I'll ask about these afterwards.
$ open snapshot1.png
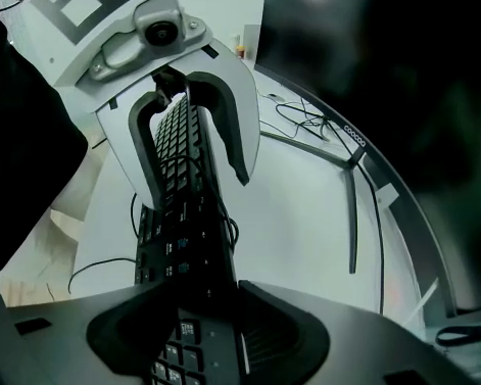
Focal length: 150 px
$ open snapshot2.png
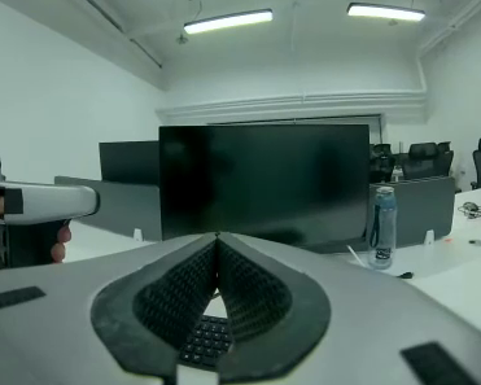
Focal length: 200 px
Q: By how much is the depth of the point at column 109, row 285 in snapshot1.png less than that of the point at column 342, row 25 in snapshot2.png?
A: 227.2 centimeters
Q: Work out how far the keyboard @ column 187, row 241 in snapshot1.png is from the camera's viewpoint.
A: about 10.6 centimeters
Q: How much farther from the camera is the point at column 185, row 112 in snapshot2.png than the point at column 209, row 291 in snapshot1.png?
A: 345.4 centimeters
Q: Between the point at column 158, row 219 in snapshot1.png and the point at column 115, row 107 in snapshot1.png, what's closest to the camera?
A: the point at column 115, row 107 in snapshot1.png
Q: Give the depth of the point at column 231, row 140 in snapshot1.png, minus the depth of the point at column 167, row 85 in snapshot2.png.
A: -340.5 centimeters
